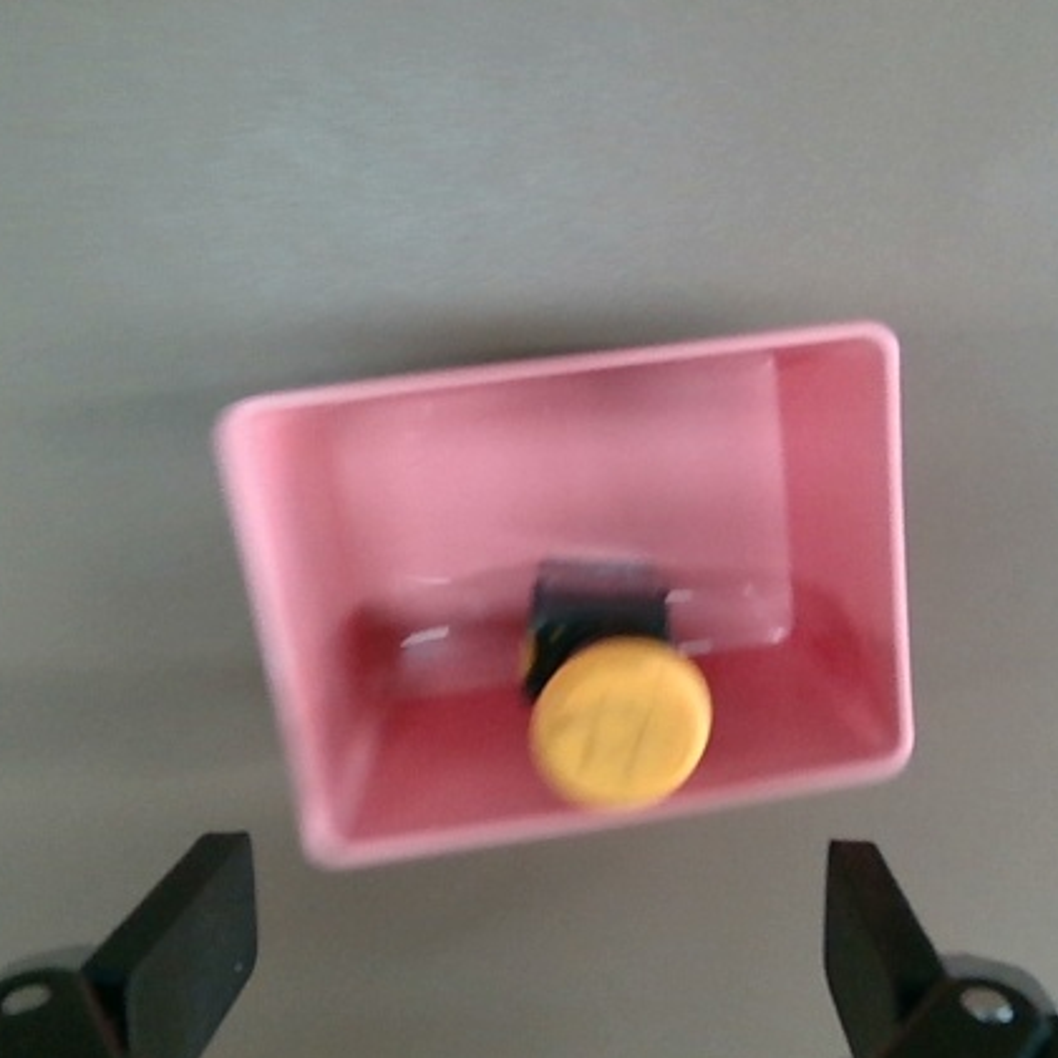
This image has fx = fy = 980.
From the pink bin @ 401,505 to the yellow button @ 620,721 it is 3.9 in.
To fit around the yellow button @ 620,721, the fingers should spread 1.5 in.
